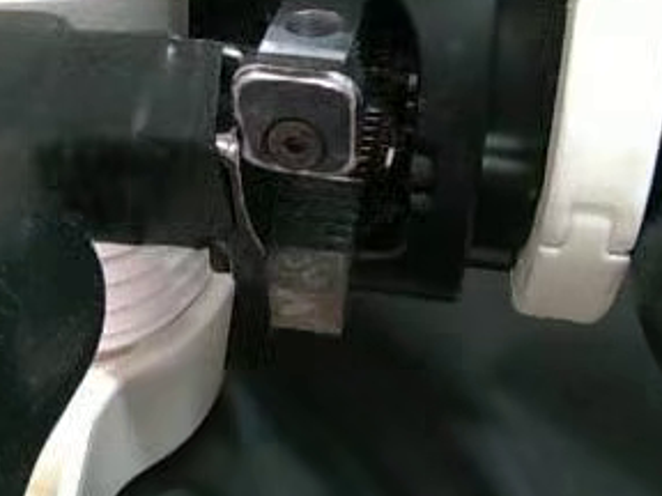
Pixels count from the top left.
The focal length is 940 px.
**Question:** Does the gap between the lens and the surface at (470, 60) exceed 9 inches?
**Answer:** No.

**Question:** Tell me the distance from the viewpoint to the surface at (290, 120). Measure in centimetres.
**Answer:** 9 centimetres.

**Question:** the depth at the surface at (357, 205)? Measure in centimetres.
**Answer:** 10 centimetres.

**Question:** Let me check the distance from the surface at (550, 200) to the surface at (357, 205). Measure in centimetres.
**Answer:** 2 centimetres.

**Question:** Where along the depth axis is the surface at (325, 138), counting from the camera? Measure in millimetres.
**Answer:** 91 millimetres.

